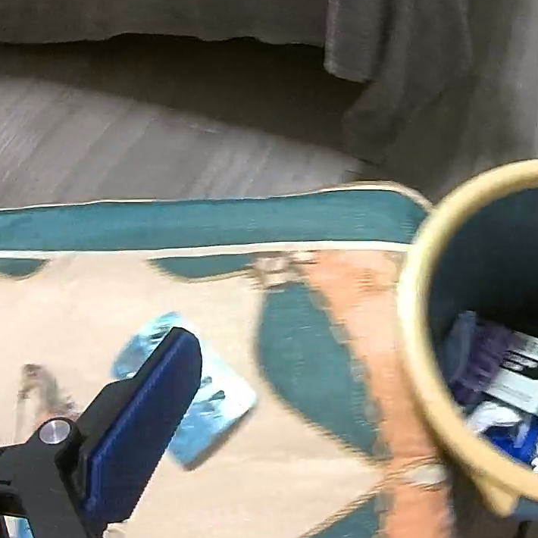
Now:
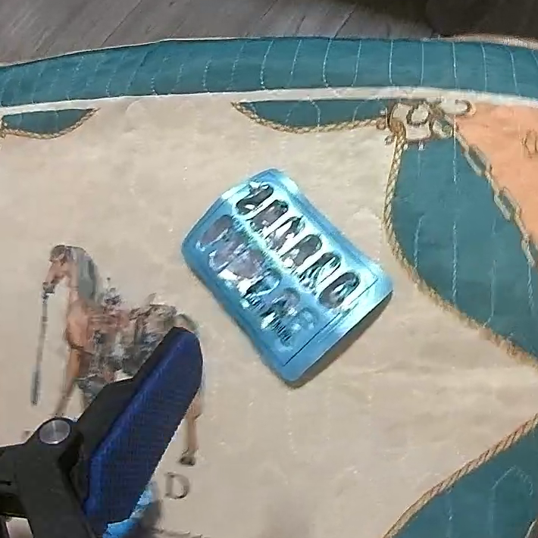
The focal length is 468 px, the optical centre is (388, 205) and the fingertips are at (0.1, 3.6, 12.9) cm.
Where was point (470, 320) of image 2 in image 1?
[312, 424]
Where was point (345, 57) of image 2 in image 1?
[227, 219]
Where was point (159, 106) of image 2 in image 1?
[94, 260]
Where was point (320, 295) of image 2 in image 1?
[204, 405]
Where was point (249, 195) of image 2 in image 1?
[155, 331]
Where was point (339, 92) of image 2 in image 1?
[220, 249]
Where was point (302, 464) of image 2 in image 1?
[195, 526]
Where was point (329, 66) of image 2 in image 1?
[214, 227]
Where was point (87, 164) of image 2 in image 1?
[44, 304]
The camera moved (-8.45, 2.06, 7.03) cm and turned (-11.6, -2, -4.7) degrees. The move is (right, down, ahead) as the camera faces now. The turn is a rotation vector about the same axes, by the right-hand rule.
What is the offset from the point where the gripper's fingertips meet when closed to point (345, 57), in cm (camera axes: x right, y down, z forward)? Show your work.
In image 1: (227, 219)
Lens distortion: too large to triangulate
Depth ~ 26.8 cm
Right of the camera ~ -2.5 cm
Down from the camera ~ -8.8 cm
From the fingertips = (right, down, depth) - fingertips = (-2.5, -8.8, 26.8) - (0.1, 3.6, 12.9) = (-2.6, -12.4, 13.9) cm
Is that point where the fingertips would close? no
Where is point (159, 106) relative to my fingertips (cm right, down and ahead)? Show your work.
In image 1: (94, 260)
Lens distortion: too large to triangulate
Depth ~ 26.1 cm
Right of the camera ~ -14.2 cm
Down from the camera ~ -6.2 cm
From the fingertips = (right, down, depth) - fingertips = (-14.2, -6.2, 26.1) - (0.1, 3.6, 12.9) = (-14.3, -9.8, 13.2) cm
Is that point where the fingertips would close? no
